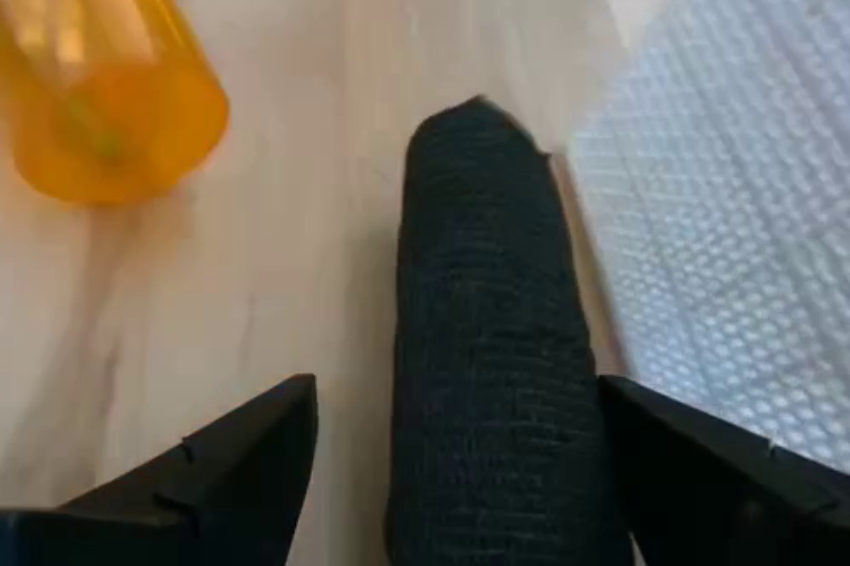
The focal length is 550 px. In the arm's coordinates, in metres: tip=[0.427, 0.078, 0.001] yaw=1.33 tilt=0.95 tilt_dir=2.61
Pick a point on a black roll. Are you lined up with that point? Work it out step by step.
Black roll: at (489, 334)
Where the gripper would land if lowered vertically: (450, 396)
Gap right in the picture ~ -0.005 m, ignoring height (the point only appears right of the landing spot because of the viewpoint)
Gap up in the picture ~ 0.002 m
Picture right, in the arm's axes = (cos(yaw), sin(yaw)) = (cos(1.33), sin(1.33)) = (0.238, 0.971)
Picture up, in the arm's axes = (-sin(yaw), cos(yaw)) = (-0.971, 0.238)
Move = gap right * picture right + gap up * picture up = -0.005 * (0.238, 0.971) + 0.002 * (-0.971, 0.238) = (-0.003, -0.004) m
Goal = tip + move = (0.427, 0.078) + (-0.003, -0.004) = (0.424, 0.074) m
Length of the move = sqrt((-0.003)**2 + (-0.004)**2) = 0.005 m
Lined up (within 0.02 m)? 0.005 < 0.02, so yes
